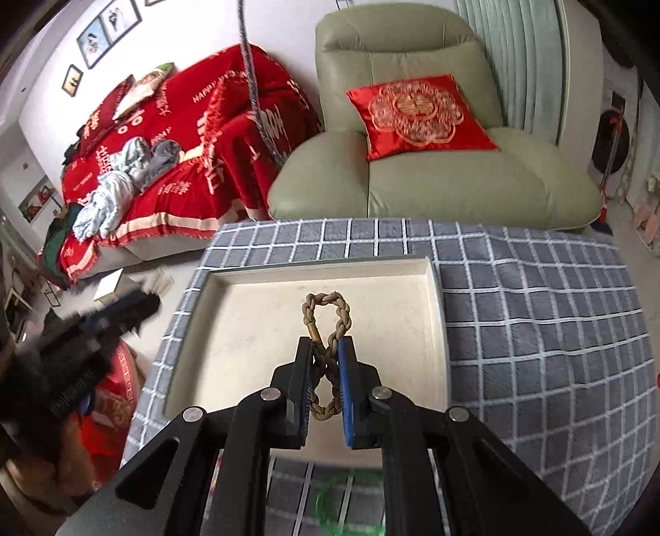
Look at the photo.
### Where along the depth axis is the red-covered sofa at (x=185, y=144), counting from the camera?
About 1162 millimeters from the camera.

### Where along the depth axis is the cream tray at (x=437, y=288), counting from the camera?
About 239 millimeters from the camera.

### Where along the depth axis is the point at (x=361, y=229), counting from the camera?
About 358 millimeters from the camera.

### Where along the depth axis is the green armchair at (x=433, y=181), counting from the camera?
About 538 millimeters from the camera.

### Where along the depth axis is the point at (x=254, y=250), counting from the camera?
About 389 millimeters from the camera.

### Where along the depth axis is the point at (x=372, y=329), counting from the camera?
About 264 millimeters from the camera.

